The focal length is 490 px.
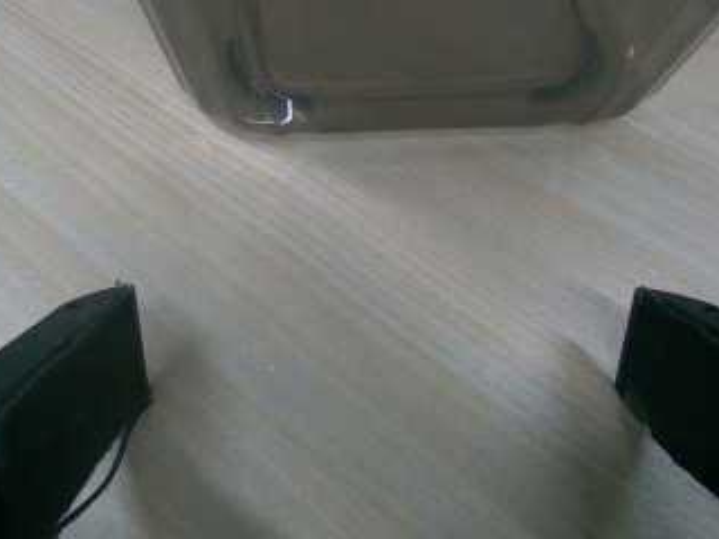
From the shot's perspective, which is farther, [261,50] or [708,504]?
[261,50]

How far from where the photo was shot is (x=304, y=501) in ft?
0.293

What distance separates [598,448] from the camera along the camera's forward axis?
3.76 inches

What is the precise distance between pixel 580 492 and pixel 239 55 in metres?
0.129

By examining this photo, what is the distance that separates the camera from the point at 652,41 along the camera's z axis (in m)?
0.143

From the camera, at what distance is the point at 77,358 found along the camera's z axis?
0.209ft

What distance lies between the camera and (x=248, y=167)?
0.122 meters

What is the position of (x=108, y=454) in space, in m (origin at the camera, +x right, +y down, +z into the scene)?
(-0.048, 0.035, 0.091)

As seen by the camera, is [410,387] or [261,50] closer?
[410,387]

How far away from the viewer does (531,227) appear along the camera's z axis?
117 mm

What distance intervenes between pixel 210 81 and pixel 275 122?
20 mm

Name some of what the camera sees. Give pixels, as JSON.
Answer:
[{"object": "clear bin", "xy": [423, 57]}]

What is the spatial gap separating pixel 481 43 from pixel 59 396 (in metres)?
0.137

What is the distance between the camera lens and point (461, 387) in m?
0.100

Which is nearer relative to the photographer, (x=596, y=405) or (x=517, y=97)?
(x=596, y=405)

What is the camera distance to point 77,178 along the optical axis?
0.389 feet

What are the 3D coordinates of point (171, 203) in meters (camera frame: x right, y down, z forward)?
(-0.046, -0.016, 0.116)

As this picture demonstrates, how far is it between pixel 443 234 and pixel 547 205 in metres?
0.027
